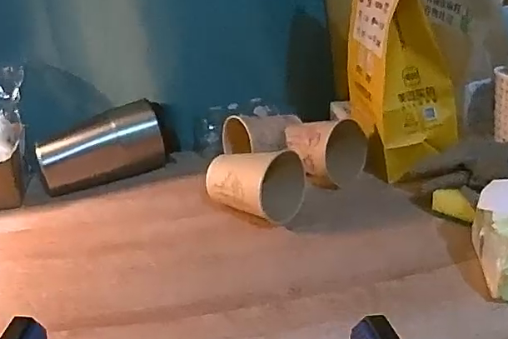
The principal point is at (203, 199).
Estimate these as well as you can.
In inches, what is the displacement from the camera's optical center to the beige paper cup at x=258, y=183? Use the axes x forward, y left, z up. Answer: (18.5, -2.1, 0.0)
